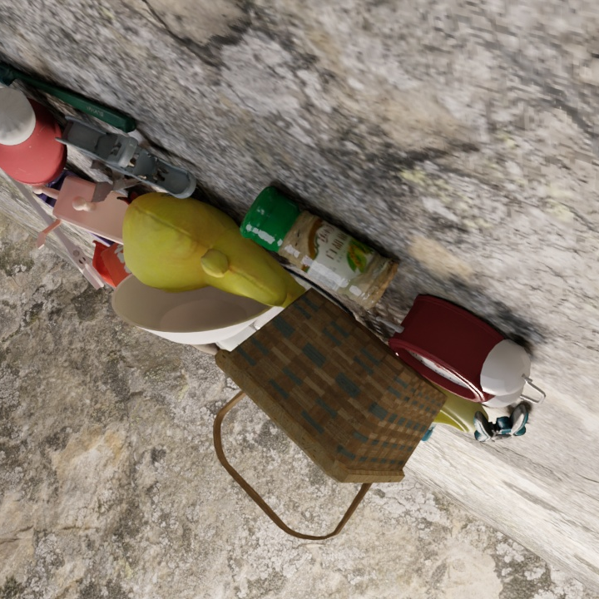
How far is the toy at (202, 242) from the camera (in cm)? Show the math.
Endpoints: (123, 256), (304, 288)
True size ≈ 17.1 cm
Size in the image = √((304 − 123)² + (288 − 256)²) = 184 px
Focal length ≈ 760 px
Depth = focal length × true size / size in the image = 760 × 17.1 / 184 = 70.6 cm
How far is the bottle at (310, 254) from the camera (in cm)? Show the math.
Endpoints: (250, 206), (385, 290)
True size ≈ 11.3 cm
Size in the image = √((385 − 250)² + (290 − 206)²) = 159 px
Depth = focal length × true size / size in the image = 760 × 11.3 / 159 = 54.0 cm
